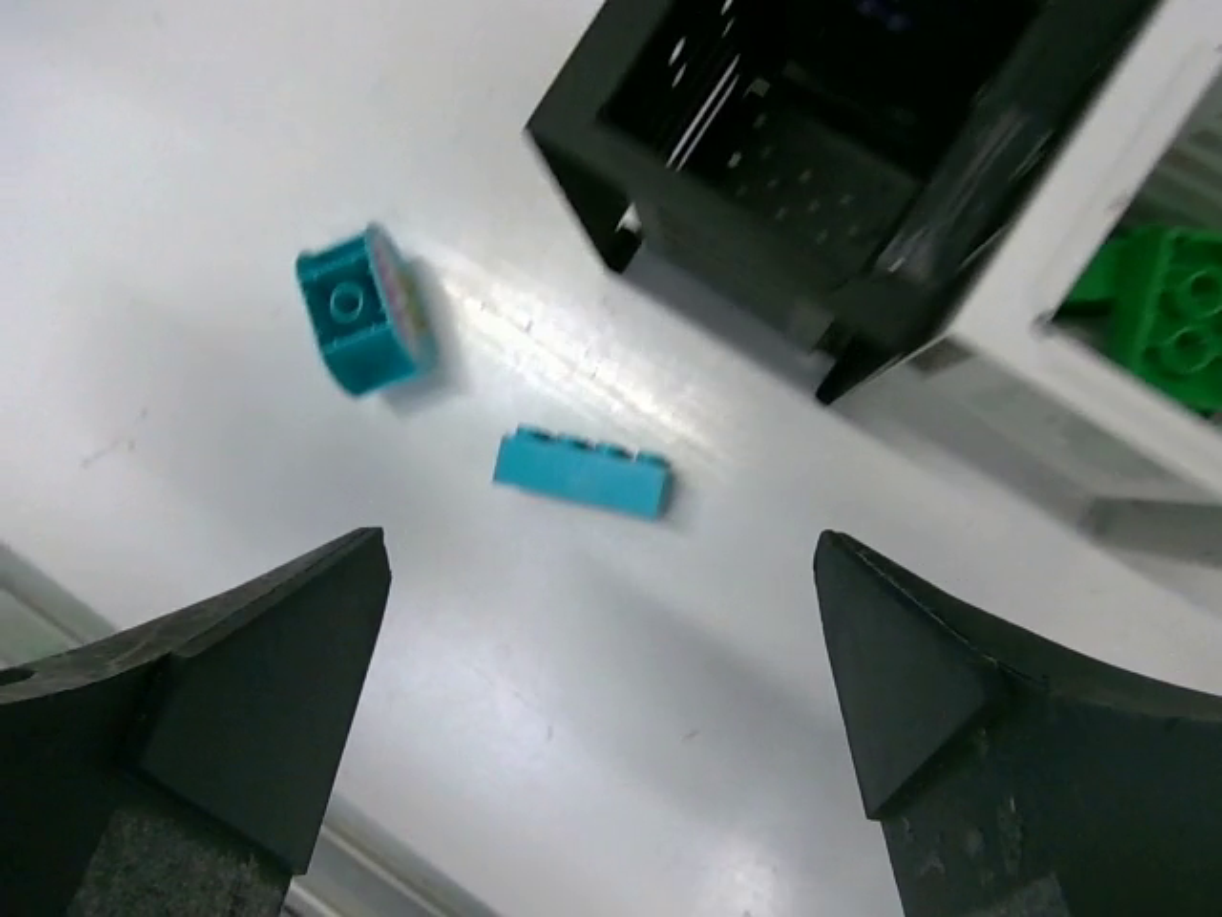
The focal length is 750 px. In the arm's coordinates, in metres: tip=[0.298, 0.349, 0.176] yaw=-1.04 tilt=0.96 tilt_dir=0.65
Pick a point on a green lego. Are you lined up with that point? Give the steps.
Green lego: at (1163, 308)
Where the gripper would land if lowered vertically: (677, 530)
Error right in the picture ≈ 0.150 m
Error up in the picture ≈ 0.067 m
Picture right, in the arm's axes = (cos(yaw), sin(yaw)) = (cos(-1.04), sin(-1.04)) = (0.506, -0.862)
Picture up, in the arm's axes = (-sin(yaw), cos(yaw)) = (0.862, 0.506)
Move = error right × picture right + error up × picture up = 0.150 × (0.506, -0.862) + 0.067 × (0.862, 0.506) = (0.134, -0.095) m
Target = tip + move = (0.298, 0.349) + (0.134, -0.095) = (0.432, 0.254) m
Length of the move = √(0.134² + (-0.095)²) = 0.164 m
Lined up (within 0.02 m)? 0.164 ≥ 0.02, so no
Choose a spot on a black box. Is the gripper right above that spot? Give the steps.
Black box: at (841, 163)
Where the gripper would land if lowered vertically: (677, 530)
Error right in the picture ≈ 0.064 m
Error up in the picture ≈ 0.138 m
Picture right, in the arm's axes = (cos(yaw), sin(yaw)) = (cos(-1.04), sin(-1.04)) = (0.506, -0.862)
Picture up, in the arm's axes = (-sin(yaw), cos(yaw)) = (0.862, 0.506)
Move = error right × picture right + error up × picture up = 0.064 × (0.506, -0.862) + 0.138 × (0.862, 0.506) = (0.151, 0.015) m
Target = tip + move = (0.298, 0.349) + (0.151, 0.015) = (0.449, 0.364) m
Length of the move = √(0.151² + 0.015²) = 0.152 m
Lined up (within 0.02 m)? 0.152 ≥ 0.02, so no
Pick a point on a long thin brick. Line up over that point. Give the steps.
Long thin brick: at (583, 472)
Where the gripper would land if lowered vertically: (677, 530)
Error right in the picture ≈ -0.032 m
Error up in the picture ≈ 0.022 m
Picture right, in the arm's axes = (cos(yaw), sin(yaw)) = (cos(-1.04), sin(-1.04)) = (0.506, -0.862)
Picture up, in the arm's axes = (-sin(yaw), cos(yaw)) = (0.862, 0.506)
Move = error right × picture right + error up × picture up = -0.032 × (0.506, -0.862) + 0.022 × (0.862, 0.506) = (0.003, 0.039) m
Target = tip + move = (0.298, 0.349) + (0.003, 0.039) = (0.301, 0.388) m
Length of the move = √(0.003² + 0.039²) = 0.039 m
Lined up to begin with (within 0.02 m)? 0.039 ≥ 0.02, so no
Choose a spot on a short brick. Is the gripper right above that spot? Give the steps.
Short brick: at (363, 312)
Where the gripper would land if lowered vertically: (677, 530)
Error right in the picture ≈ -0.115 m
Error up in the picture ≈ 0.083 m
Picture right, in the arm's axes = (cos(yaw), sin(yaw)) = (cos(-1.04), sin(-1.04)) = (0.506, -0.862)
Picture up, in the arm's axes = (-sin(yaw), cos(yaw)) = (0.862, 0.506)
Move = error right × picture right + error up × picture up = -0.115 × (0.506, -0.862) + 0.083 × (0.862, 0.506) = (0.013, 0.141) m
Target = tip + move = (0.298, 0.349) + (0.013, 0.141) = (0.311, 0.490) m
Length of the move = √(0.013² + 0.141²) = 0.142 m
Lined up (within 0.02 m)? 0.142 ≥ 0.02, so no
